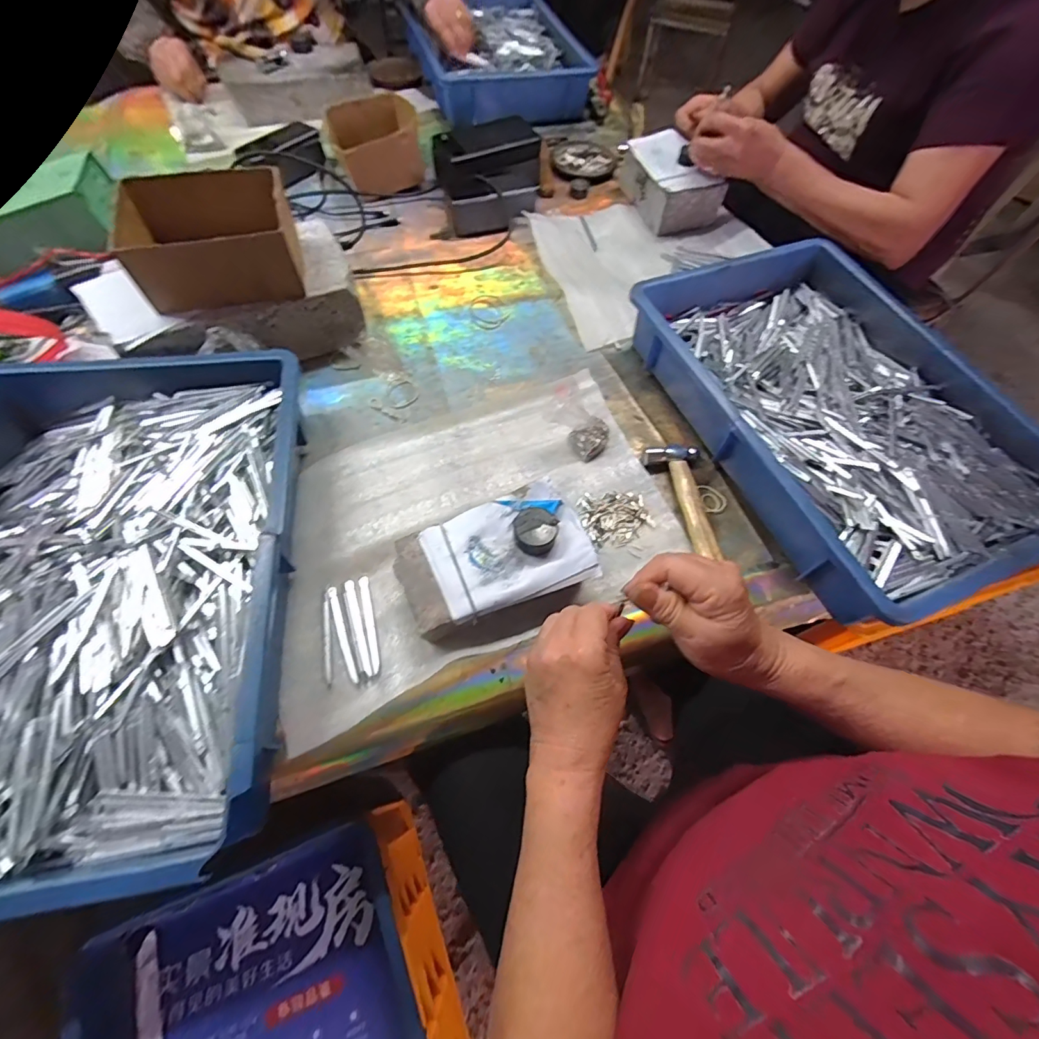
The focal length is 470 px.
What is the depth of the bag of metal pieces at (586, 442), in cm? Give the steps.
Endpoints: (573, 452), (608, 426)
True size: about 4.8 cm
Size in pixels = sqrt((608 - 573)^2 + (452 - 426)^2) = 44 px
Distance = focal length * true size / size in pixels = 470 * 4.8 / 44 = 51.3 cm
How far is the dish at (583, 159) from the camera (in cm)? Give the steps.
Endpoints: (550, 156), (617, 164)
True size: about 11.7 cm
Size in pixels = sqrt((617 - 550)^2 + (164 - 156)^2) = 67 px
Distance = focal length * true size / size in pixels = 470 * 11.7 / 67 = 82.1 cm
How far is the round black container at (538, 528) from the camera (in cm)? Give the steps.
Endpoints: (535, 506), (536, 557)
True size: about 4.5 cm
Size in pixels = sqrt((536 - 535)^2 + (557 - 506)^2) = 51 px
Distance = focal length * true size / size in pixels = 470 * 4.5 / 51 = 41.5 cm
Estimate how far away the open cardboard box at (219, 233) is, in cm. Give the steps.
Endpoints: (111, 241), (299, 241)
True size: about 19.4 cm
Size in pixels = 299 - 111 = 188 px
Distance = focal length * true size / size in pixels = 470 * 19.4 / 188 = 48.5 cm
